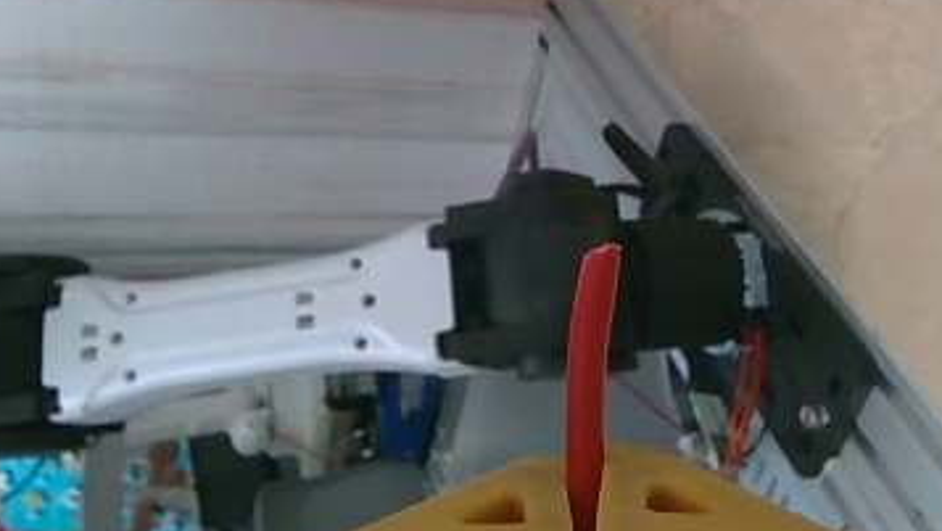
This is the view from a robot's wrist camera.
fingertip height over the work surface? The drop is 246 millimetres.
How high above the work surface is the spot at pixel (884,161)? It's 0 millimetres up.
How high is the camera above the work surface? The camera is at 286 millimetres.
